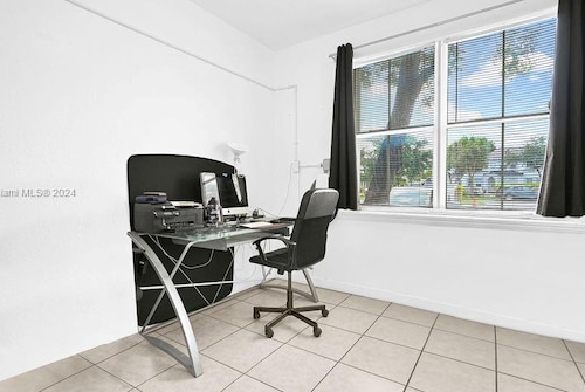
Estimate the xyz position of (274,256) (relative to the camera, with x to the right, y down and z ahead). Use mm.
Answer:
(-151, 516, 2555)

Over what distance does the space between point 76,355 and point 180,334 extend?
67 cm

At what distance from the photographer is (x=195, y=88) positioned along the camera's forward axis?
111 inches

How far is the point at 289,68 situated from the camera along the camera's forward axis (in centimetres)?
362

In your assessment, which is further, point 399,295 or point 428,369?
point 399,295

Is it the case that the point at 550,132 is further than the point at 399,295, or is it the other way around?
the point at 399,295

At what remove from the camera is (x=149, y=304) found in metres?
2.49

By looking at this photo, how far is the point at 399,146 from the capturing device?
3.00 metres

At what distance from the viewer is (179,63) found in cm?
268

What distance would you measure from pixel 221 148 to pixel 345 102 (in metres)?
1.36

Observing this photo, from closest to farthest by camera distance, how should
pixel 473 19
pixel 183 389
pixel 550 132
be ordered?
1. pixel 183 389
2. pixel 550 132
3. pixel 473 19

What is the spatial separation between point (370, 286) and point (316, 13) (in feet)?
9.20

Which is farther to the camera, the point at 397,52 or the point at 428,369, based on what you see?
the point at 397,52

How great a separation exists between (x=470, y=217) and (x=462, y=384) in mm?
1339

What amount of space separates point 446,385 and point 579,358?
3.44 ft

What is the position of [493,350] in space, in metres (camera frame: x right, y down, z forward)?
(1.42, 1.09, 2.10)

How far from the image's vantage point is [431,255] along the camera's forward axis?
275 cm

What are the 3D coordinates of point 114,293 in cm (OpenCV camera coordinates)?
(-133, 72, 226)

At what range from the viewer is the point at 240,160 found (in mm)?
3317

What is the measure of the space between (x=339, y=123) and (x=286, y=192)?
3.54 ft

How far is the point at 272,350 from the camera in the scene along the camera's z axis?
215cm

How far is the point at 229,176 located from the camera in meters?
2.96

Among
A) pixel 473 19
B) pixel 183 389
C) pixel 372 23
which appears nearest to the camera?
pixel 183 389
